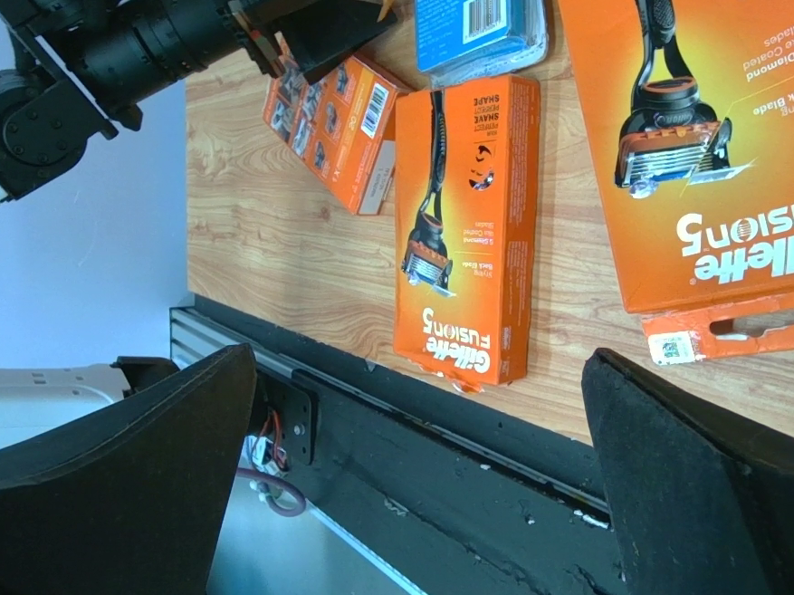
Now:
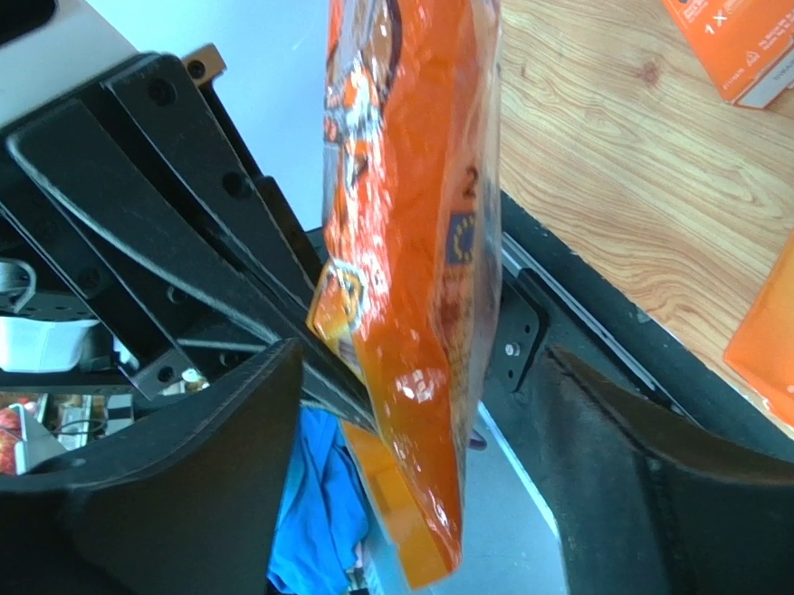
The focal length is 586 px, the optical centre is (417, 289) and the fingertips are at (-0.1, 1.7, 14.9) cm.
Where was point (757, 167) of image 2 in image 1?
[385, 246]
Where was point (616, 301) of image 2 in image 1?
[353, 363]
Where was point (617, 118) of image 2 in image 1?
[317, 245]
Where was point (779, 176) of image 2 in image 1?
[395, 247]
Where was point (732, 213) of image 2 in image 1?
[384, 276]
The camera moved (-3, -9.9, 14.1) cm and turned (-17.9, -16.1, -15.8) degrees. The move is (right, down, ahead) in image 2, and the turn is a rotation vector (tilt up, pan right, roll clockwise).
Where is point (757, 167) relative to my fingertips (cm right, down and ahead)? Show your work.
Same point in image 1: (385, 246)
Lens distortion: small
Without the rotation = (385, 246) rotated by (17.9, 16.1, 15.8) degrees = (597, 64)
Disparity in x = 597 - 757 = -160 px
Pixels from centre = 597 - 417 = 180 px
Depth = (focal length * move right - pixels from centre * move ahead) / disparity = (586 * (-3) - 180 * 14.1) / (-160) = (-1758 - 2538) / (-160) = -4296 / (-160) = 26.9 cm
Right of the camera ≈ 15.8 cm
Down from the camera ≈ -5.6 cm
From the fingertips = (right, down, depth) - fingertips = (15.8, -5.6, 26.9) - (-0.1, 1.7, 14.9) = (15.9, -7.3, 12.0) cm
Between the fingers? no
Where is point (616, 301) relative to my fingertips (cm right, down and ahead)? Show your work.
Same point in image 1: (353, 363)
Lens distortion: small
Without the rotation = (353, 363) rotated by (17.9, 16.1, 15.8) degrees = (526, 182)
Disparity in y = 182 - 301 = -119 px
Pixels from centre = 182 - 289 = -107 px
Depth = (focal length * move down - pixels from centre * move ahead) / disparity = (586 * (-9.9) - (-107) * 14.1) / (-119) = (-5801.4 - (-1508.7)) / (-119) = -4292.7 / (-119) = 36.1 cm
Right of the camera = (x - centre x) * depth / focal length = (616 - 417) * 36.1 / 586 = 12.3 cm
Down from the camera = (y - centre y) * depth / focal length = (301 - 289) * 36.1 / 586 = 0.7 cm
From the fingertips = (right, down, depth) - fingertips = (12.3, 0.7, 36.1) - (-0.1, 1.7, 14.9) = (12.4, -1.0, 21.2) cm
Between the fingers? no
